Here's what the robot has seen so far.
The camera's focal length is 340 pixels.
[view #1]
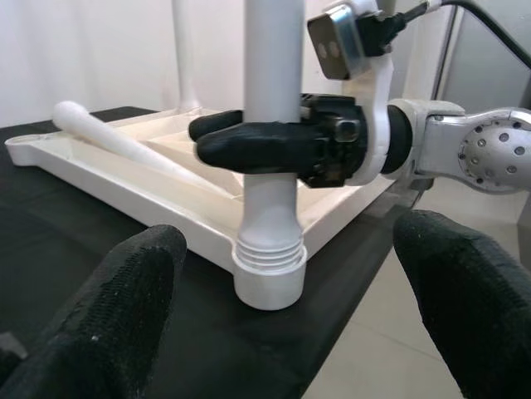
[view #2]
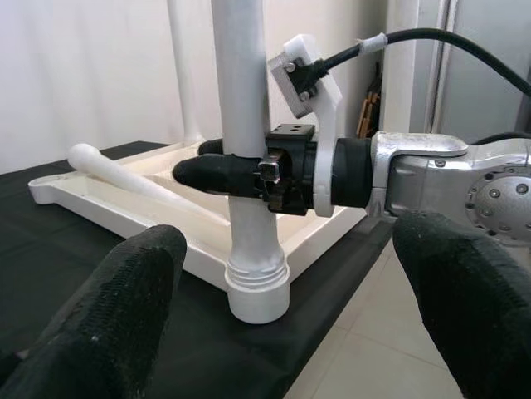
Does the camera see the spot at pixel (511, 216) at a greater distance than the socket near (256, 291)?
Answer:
No.
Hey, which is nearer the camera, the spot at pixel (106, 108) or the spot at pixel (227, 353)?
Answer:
spot at pixel (227, 353)
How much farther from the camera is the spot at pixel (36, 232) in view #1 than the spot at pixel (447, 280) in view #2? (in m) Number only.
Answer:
0.263
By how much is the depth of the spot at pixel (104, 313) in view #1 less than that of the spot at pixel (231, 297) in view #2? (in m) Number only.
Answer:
0.215
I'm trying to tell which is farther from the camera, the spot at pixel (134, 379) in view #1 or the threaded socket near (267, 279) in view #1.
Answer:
threaded socket near (267, 279) in view #1
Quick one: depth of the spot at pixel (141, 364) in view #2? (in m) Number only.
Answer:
0.069
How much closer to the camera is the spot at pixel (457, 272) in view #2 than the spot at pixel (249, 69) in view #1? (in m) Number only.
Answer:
0.115
